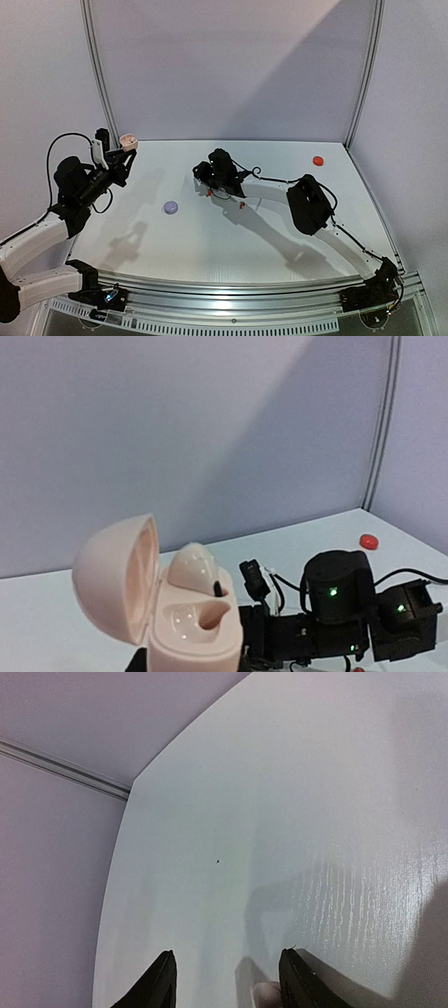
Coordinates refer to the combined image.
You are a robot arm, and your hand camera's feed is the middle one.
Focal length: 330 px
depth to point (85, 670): 14.6 in.
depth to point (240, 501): 28.1 in.
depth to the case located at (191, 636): 2.7 in.
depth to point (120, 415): 19.9 in.
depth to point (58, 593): 19.3 in.
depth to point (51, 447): 18.2 in.
